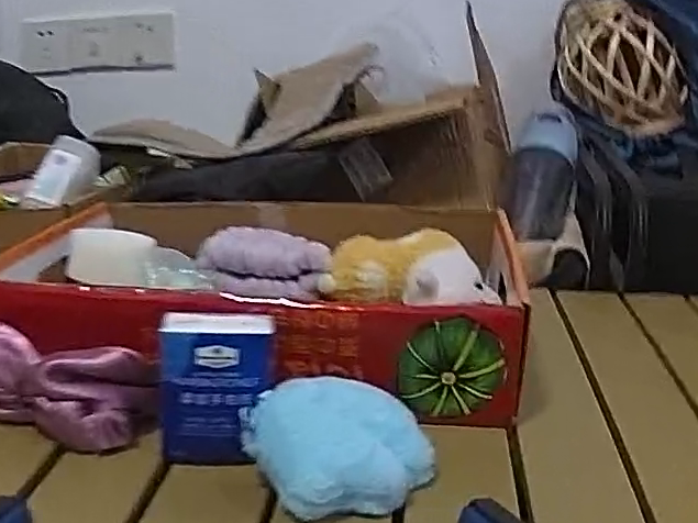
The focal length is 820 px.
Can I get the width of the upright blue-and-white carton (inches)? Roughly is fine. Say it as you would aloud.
Two inches

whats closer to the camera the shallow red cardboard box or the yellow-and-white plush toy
The shallow red cardboard box

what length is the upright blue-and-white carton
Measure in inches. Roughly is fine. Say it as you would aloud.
Three inches

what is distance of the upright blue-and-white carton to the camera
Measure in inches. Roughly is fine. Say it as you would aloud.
Fifteen inches

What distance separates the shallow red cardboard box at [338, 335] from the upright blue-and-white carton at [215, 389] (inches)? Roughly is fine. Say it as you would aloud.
Three inches

